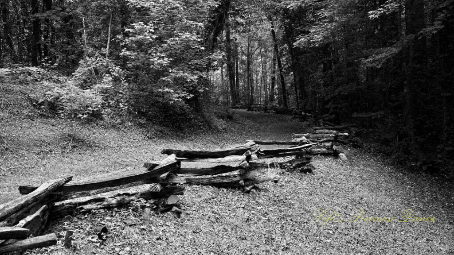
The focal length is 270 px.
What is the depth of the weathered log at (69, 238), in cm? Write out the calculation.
Edges: (69, 229), (66, 248)
Physical size: about 29.8 cm
Size in the image = sqrt((69 - 66)^2 + (248 - 229)^2) = 19 px
Distance from the camera = focal length * physical size / size in the image = 270 * 29.8 / 19 = 423.5 cm
